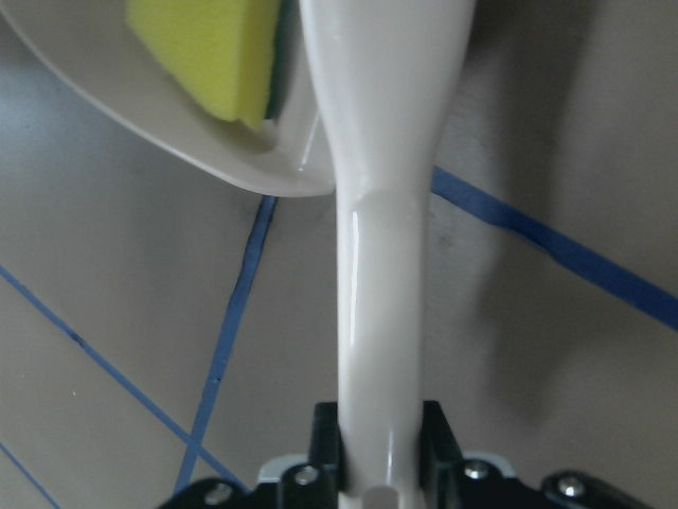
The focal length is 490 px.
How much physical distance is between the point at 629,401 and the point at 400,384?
0.096 m

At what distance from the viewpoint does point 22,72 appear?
29.4cm

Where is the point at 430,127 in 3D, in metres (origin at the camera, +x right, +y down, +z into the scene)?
(0.020, -0.029, 0.117)

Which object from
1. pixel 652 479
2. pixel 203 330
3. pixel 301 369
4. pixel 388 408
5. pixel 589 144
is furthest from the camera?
pixel 203 330

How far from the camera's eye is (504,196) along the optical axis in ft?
0.558

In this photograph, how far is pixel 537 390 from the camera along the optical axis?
7.36 inches

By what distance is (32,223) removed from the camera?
339mm

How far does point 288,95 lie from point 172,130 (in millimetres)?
48

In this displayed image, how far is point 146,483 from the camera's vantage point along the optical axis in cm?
36.9

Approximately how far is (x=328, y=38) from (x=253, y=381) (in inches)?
8.12

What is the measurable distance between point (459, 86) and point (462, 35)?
0.176 feet

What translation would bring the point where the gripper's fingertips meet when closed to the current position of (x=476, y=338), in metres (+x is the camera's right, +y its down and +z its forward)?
(0.041, -0.025, 0.033)

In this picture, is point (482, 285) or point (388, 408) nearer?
point (388, 408)

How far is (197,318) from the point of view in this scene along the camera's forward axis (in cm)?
27.9

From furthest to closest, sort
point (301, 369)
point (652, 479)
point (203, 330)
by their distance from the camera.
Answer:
1. point (203, 330)
2. point (301, 369)
3. point (652, 479)

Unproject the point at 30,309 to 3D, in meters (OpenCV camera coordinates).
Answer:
(-0.245, 0.045, 0.379)

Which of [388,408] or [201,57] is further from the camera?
[201,57]

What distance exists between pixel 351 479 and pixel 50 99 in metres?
0.278

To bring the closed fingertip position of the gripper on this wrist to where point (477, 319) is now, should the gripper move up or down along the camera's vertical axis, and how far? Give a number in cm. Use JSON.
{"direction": "up", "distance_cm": 3.3}

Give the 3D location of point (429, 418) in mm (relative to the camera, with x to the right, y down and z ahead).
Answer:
(25, 49, 144)

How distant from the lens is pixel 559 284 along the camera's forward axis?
171mm

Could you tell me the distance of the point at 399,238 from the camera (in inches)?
4.79

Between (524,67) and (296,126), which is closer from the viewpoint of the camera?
(524,67)

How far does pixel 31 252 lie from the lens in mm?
352

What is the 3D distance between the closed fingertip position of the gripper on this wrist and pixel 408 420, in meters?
0.033

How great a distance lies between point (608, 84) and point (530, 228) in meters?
0.051

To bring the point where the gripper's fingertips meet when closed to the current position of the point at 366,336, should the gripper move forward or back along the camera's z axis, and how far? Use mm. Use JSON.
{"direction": "back", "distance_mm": 33}
